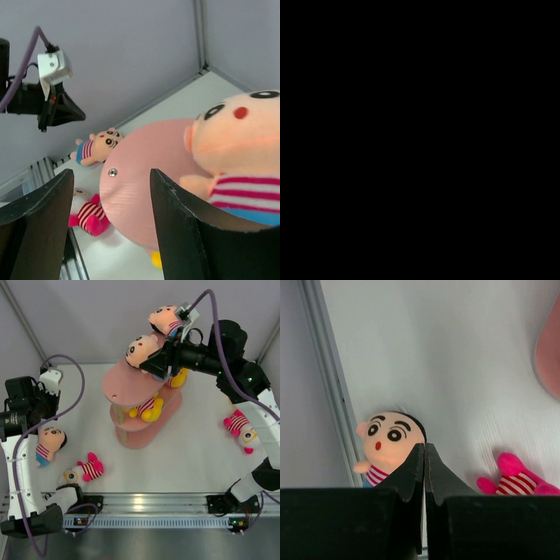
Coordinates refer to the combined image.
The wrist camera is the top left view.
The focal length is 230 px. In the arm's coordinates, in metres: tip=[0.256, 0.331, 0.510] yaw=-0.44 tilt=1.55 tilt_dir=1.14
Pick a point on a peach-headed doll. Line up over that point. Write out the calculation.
Peach-headed doll: at (248, 146)
Going straight down, the gripper lands at: (151, 234)
Gap right in the picture ≈ 0.099 m
Gap up in the picture ≈ 0.033 m
Picture right, in the arm's axes = (cos(yaw), sin(yaw)) = (cos(-0.44), sin(-0.44)) = (0.905, -0.426)
Picture up, in the arm's axes = (-sin(yaw), cos(yaw)) = (0.426, 0.905)
Move = gap right × picture right + gap up × picture up = 0.099 × (0.905, -0.426) + 0.033 × (0.426, 0.905) = (0.104, -0.012) m
Goal = tip + move = (0.256, 0.331) + (0.104, -0.012) = (0.360, 0.319) m
Length of the move = √(0.104² + (-0.012)²) = 0.105 m
Lined up already (within 0.02 m)? 0.105 ≥ 0.02, so no
